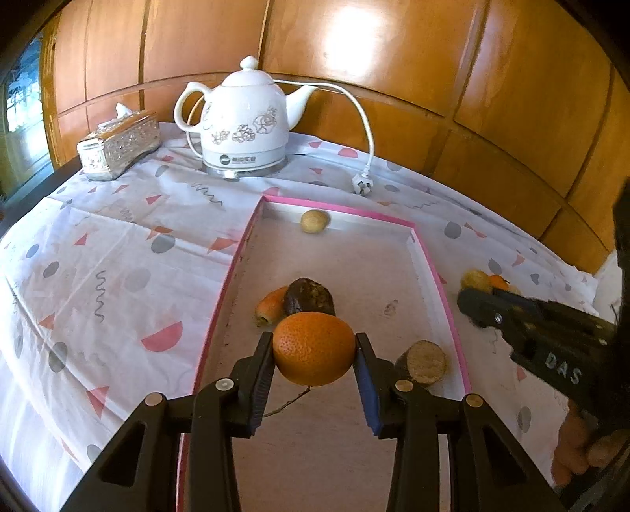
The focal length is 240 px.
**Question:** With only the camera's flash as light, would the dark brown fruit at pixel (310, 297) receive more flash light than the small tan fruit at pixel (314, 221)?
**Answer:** Yes

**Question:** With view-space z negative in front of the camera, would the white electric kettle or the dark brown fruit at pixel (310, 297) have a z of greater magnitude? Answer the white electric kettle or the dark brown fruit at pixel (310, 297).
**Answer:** The white electric kettle

